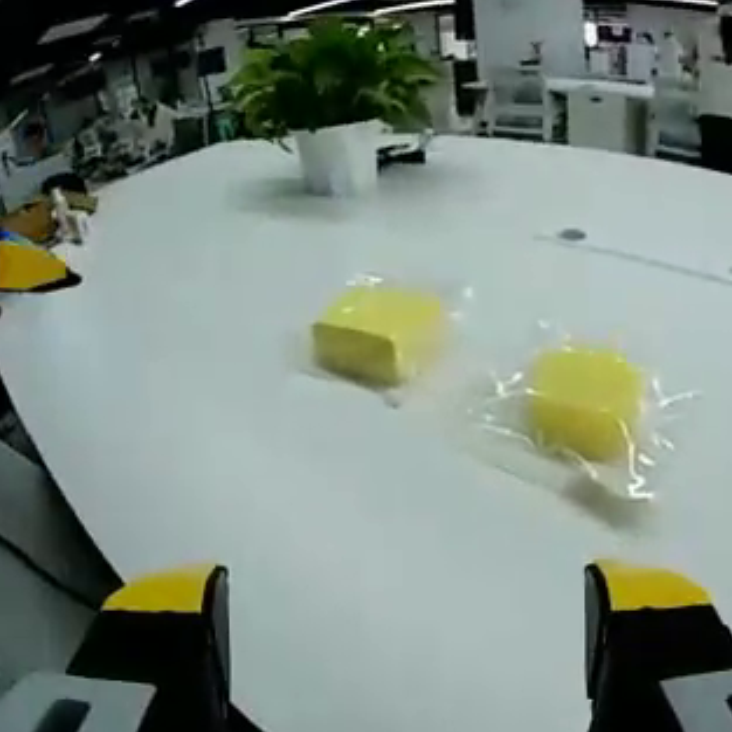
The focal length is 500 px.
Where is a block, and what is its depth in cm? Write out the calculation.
Pixel: (380, 333)
Edge pixels: (314, 335), (443, 335)
Apparent size = 443 − 314 = 129 px
True size ≈ 10.6 cm
Distance = focal length × true size / apparent size = 500 × 10.6 / 129 = 41.1 cm
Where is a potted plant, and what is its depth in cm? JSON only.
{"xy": [321, 87], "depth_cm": 69.1}
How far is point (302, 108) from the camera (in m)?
0.754
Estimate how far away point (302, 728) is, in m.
0.178
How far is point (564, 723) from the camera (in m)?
0.168
